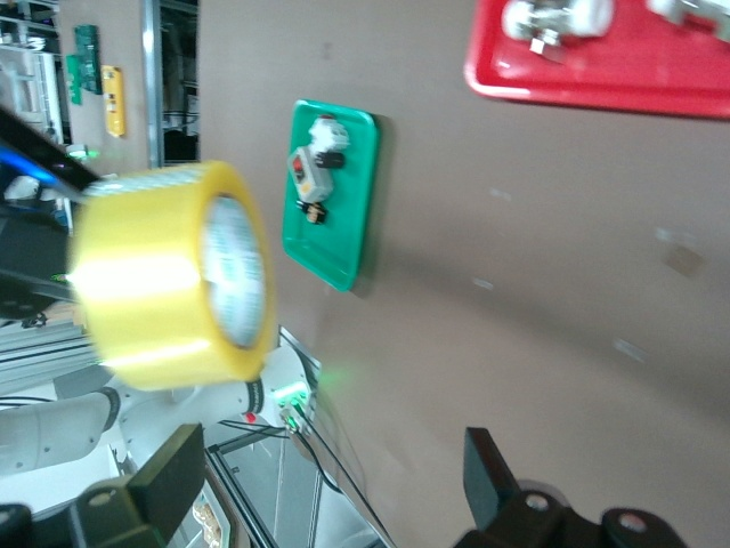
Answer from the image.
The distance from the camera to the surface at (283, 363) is 1.05 m.
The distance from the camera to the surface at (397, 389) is 0.81 m.
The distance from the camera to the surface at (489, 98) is 0.59 m.
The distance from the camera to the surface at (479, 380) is 0.66 m.
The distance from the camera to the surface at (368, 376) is 0.88 m.
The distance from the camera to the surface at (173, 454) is 0.13 m.
